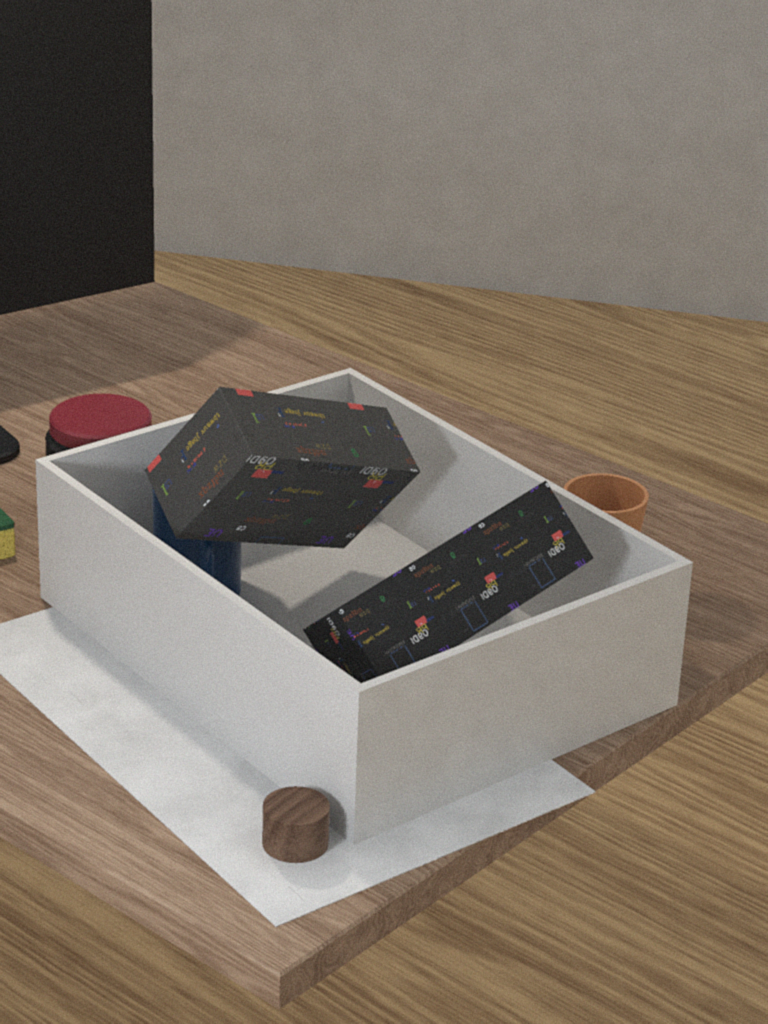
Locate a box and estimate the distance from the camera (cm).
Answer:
[453,589], 163.5 cm

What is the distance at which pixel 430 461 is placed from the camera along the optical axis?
1.890 m

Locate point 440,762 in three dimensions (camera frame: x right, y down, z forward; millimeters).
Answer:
(38, 169, 1594)

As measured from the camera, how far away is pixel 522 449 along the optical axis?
2.107 meters

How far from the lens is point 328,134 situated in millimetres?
4277

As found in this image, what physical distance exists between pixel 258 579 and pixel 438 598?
0.926 feet

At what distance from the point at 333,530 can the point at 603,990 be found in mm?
967

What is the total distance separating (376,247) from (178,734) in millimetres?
2755

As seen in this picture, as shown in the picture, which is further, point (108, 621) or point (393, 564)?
point (393, 564)

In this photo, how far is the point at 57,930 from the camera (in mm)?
2649

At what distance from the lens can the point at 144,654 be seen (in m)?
1.734

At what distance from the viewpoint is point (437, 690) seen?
156.3 cm

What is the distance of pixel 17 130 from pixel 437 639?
0.665 m

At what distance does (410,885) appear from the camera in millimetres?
1537

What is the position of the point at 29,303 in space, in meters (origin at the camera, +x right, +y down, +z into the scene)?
(-0.313, -0.184, 2.088)

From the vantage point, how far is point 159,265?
4.393 metres

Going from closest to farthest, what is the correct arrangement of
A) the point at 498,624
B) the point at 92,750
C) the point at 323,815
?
the point at 323,815 < the point at 92,750 < the point at 498,624

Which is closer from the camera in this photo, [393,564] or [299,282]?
[393,564]
